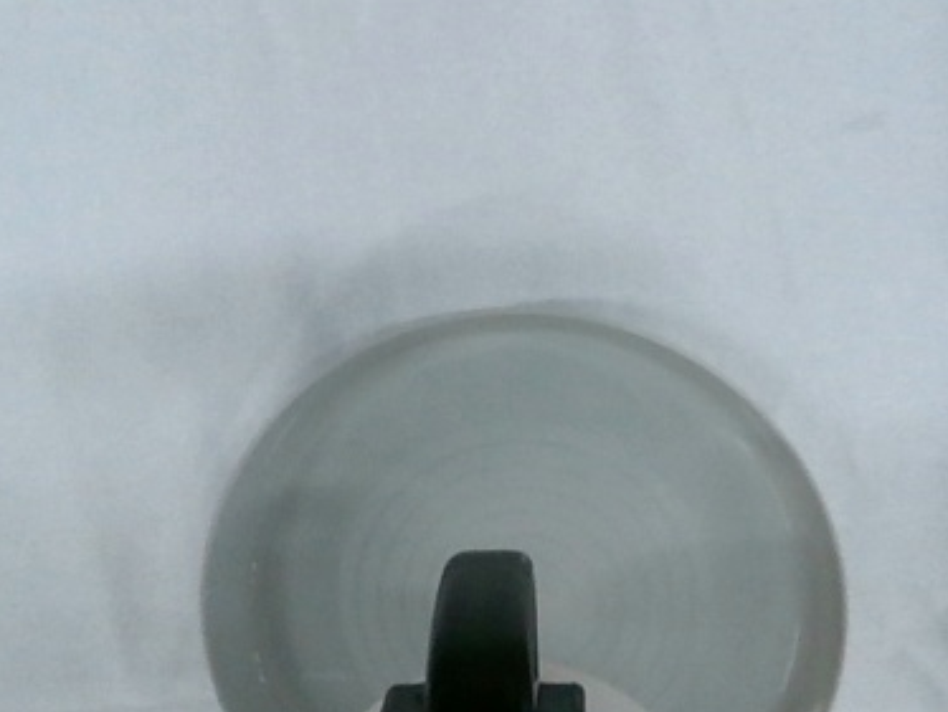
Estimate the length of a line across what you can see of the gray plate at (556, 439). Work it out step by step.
True span ≈ 18.1 cm
Edge pixels: (214, 536), (839, 579)
Span in pixels = sqrt((839 - 214)^2 + (579 - 536)^2) = 626 px
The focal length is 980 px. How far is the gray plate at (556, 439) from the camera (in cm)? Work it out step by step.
Depth = focal length * true span / span in pixels = 980 * 18.1 / 626 = 28.3 cm
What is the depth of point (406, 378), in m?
0.277
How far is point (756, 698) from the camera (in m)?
0.292
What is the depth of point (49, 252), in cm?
28.0
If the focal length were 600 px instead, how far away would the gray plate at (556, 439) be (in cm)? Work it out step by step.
Depth = focal length * true span / span in pixels = 600 * 18.1 / 626 = 17.3 cm
